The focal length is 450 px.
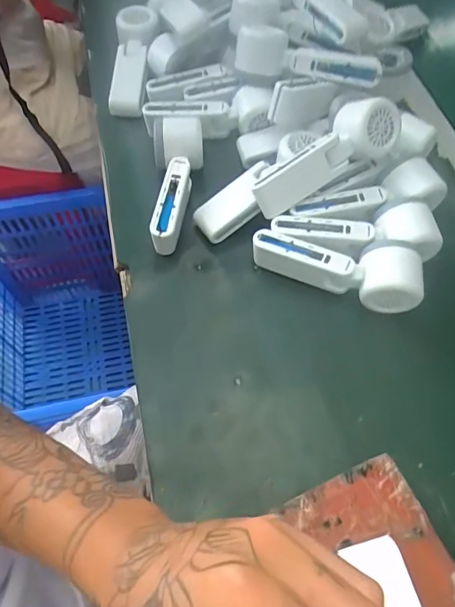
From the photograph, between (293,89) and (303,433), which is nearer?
(303,433)

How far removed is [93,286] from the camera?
122.1 centimetres

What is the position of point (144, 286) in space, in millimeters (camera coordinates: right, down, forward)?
(-82, -16, 442)

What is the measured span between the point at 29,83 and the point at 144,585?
0.89 meters

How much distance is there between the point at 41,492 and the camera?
261 millimetres

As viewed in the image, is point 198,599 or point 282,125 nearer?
point 198,599

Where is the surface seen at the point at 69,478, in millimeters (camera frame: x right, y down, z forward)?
(-96, 106, 271)

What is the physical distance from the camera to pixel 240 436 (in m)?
0.40

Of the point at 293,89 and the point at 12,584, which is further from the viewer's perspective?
the point at 293,89

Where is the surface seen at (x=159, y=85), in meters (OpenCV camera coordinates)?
(-0.085, -0.270, 0.554)

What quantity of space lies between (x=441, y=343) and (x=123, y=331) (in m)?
0.94

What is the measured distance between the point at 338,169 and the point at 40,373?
0.98 m

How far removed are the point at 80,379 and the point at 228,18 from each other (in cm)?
91.6

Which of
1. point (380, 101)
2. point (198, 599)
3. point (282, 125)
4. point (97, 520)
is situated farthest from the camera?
point (282, 125)

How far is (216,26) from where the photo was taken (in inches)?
23.27

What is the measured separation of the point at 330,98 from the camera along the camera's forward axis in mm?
526

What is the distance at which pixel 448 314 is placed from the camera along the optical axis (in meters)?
0.45

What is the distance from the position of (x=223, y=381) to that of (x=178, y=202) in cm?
18.6

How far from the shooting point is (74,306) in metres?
1.26

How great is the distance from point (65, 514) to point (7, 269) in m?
0.99

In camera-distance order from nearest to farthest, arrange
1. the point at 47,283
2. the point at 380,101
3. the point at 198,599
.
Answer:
the point at 198,599 → the point at 380,101 → the point at 47,283

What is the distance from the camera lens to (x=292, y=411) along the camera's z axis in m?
0.41

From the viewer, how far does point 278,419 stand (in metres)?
0.41
